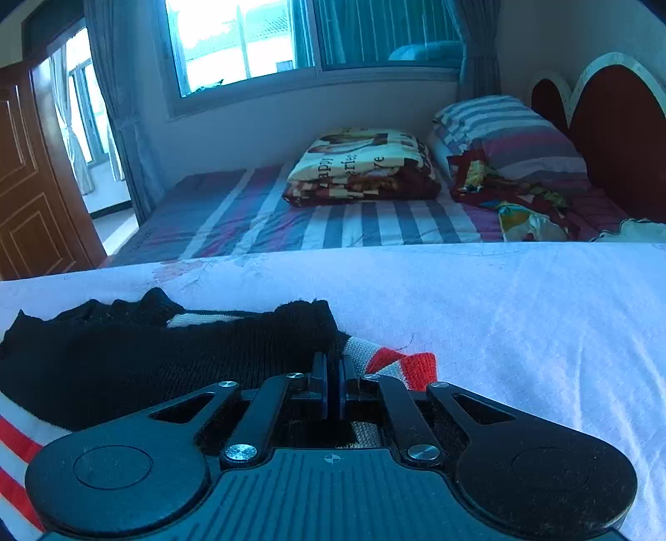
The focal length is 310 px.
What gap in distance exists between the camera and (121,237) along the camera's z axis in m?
2.262

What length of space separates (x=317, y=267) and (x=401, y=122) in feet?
4.713

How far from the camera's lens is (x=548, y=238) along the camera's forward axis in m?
0.654

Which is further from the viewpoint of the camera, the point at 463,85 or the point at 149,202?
the point at 149,202

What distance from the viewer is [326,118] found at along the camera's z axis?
1.362 meters

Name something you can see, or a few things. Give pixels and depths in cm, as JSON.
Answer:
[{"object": "blanket", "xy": [362, 166], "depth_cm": 89.8}]

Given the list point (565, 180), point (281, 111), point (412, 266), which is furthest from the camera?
point (281, 111)

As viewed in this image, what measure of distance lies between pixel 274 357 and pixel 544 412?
127mm

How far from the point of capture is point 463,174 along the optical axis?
2.965ft

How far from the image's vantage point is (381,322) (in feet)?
0.540

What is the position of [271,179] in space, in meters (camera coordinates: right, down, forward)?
(-0.269, -0.473, 1.281)

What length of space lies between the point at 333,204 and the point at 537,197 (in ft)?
2.193

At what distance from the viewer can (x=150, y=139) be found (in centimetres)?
139.2

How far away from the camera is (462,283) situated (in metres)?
0.186

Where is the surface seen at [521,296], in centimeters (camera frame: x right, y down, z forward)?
(11.9, 0.5, 16.8)

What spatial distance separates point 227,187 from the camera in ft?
4.294

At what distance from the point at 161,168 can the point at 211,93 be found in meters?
0.521

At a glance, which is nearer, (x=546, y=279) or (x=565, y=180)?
(x=546, y=279)
